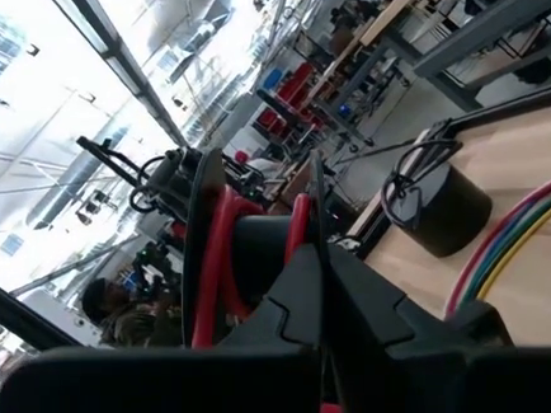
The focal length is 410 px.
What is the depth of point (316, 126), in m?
5.38
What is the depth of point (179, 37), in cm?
514.6
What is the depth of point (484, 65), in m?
2.02
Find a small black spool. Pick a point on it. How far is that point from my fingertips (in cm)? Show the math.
Where the fingertips would meet: at (321, 264), depth: about 10.9 cm
Small black spool: at (442, 207), depth: about 48.9 cm
Forward = object depth - fingertip depth = 48.9 - 10.9 = 38.0 cm
Right of the fingertips: about 18.0 cm
Down from the fingertips: about -0.2 cm
Total distance = sqrt(forward^2 + right^2 + down^2) = sqrt(38.0^2 + 18.0^2 + (-0.2)^2) = 42.0 cm
